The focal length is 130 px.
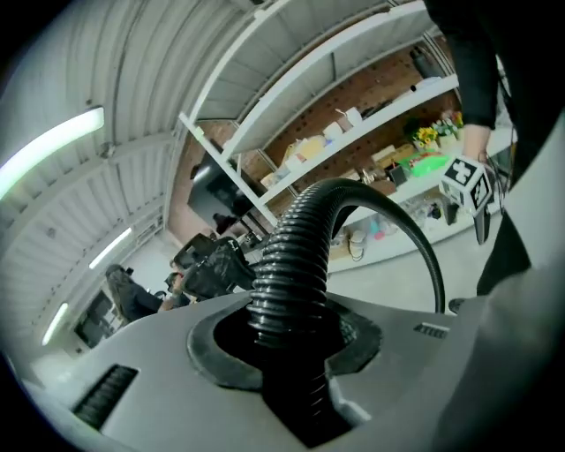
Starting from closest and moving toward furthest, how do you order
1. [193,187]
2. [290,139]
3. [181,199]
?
1. [290,139]
2. [193,187]
3. [181,199]

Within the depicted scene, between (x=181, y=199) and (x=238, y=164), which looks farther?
(x=181, y=199)

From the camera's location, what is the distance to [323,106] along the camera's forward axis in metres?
0.917

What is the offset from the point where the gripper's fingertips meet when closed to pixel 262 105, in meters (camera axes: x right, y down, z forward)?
(-0.125, -0.708, 0.467)

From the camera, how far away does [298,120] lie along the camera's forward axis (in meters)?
1.061

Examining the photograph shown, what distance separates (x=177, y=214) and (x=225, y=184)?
2.770 metres

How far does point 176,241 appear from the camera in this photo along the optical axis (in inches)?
154.02

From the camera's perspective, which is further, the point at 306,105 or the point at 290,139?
the point at 290,139

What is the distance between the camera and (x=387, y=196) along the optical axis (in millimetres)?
650

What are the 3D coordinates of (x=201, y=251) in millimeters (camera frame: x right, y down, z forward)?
(-602, 188, 879)

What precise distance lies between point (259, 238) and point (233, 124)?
133.2cm

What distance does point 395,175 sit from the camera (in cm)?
59.9

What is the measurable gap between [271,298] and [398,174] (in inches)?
35.49

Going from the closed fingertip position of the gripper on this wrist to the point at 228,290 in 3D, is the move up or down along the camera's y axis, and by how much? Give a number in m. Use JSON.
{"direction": "down", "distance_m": 0.469}

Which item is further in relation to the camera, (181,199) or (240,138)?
(181,199)

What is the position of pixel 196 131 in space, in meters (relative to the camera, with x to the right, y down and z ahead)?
(-0.655, -0.701, 0.770)

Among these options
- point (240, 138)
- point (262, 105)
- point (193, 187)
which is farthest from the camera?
point (193, 187)

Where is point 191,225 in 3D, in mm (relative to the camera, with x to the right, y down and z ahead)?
(-2301, 1, 2921)

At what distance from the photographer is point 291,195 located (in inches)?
61.87

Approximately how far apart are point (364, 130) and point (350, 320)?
0.757 metres

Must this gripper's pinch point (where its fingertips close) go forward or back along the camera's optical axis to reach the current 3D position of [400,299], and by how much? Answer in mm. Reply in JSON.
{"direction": "forward", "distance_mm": 561}

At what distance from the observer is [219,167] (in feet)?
3.819

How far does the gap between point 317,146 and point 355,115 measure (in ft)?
0.926

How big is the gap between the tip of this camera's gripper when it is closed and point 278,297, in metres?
0.053

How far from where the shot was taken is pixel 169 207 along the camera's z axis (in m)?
2.910

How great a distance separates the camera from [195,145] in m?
1.580

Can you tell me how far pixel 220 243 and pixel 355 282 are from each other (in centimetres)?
120.9
